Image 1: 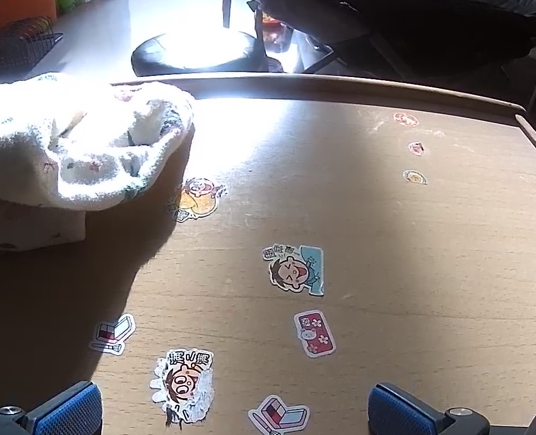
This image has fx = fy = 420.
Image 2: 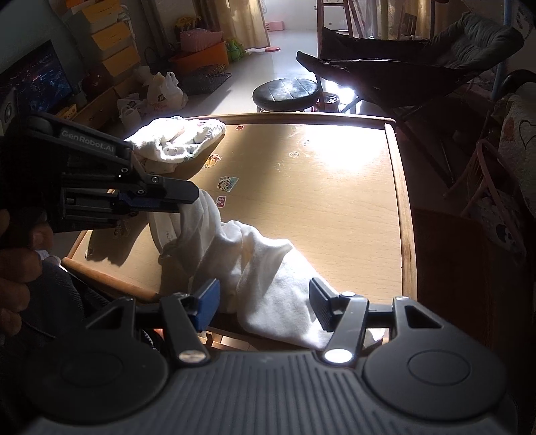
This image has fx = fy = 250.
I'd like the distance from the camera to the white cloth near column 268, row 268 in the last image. 209 millimeters.
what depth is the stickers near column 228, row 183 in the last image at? 349 millimeters.
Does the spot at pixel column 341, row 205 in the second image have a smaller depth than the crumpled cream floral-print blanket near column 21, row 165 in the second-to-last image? No.
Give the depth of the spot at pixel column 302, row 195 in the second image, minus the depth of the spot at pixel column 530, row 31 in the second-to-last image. -290 millimeters.
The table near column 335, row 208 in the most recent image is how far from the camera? 293 millimeters.
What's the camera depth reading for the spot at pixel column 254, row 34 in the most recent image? 2253 millimeters.
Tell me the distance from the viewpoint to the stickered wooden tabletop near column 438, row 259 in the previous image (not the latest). 204 millimeters.
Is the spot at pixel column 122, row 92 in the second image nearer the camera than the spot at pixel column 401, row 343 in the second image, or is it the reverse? The spot at pixel column 401, row 343 in the second image.
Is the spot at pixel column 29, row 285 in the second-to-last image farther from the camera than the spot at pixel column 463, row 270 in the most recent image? No.
